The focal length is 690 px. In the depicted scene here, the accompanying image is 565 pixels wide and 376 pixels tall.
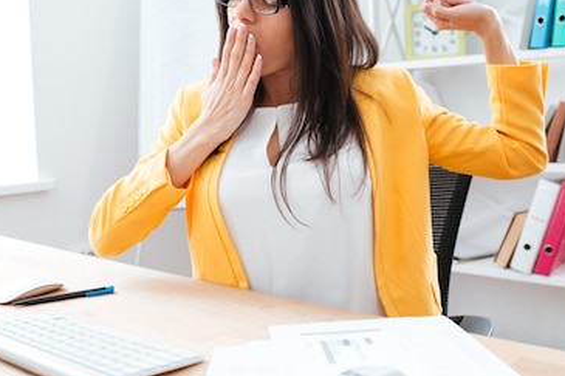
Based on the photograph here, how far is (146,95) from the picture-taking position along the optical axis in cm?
262

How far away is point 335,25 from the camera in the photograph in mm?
1302

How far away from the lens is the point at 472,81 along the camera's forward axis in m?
2.42

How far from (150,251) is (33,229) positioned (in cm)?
52

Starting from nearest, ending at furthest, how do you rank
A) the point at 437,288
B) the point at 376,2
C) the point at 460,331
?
the point at 460,331 → the point at 437,288 → the point at 376,2

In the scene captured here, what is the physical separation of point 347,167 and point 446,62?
1.12m

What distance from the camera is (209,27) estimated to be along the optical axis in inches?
103

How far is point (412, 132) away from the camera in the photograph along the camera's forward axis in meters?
1.25

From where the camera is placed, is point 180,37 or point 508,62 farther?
point 180,37

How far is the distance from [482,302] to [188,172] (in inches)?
62.4

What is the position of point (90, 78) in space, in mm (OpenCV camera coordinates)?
(-731, -419, 2597)

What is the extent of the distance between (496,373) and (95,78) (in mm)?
2226

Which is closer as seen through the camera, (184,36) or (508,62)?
(508,62)

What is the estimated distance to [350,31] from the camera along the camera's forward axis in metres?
1.34

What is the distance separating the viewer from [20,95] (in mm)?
2450

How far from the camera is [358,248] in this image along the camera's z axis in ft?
4.02

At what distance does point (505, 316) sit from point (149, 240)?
54.0 inches

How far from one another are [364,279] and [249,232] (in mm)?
218

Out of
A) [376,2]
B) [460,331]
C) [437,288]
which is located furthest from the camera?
[376,2]

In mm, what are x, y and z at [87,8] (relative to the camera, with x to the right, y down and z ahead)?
(-738, -679, 2569)

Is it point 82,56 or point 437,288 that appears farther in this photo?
point 82,56

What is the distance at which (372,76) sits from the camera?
1.34 m

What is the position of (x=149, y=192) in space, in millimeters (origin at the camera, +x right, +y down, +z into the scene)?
(-235, 8, 1212)
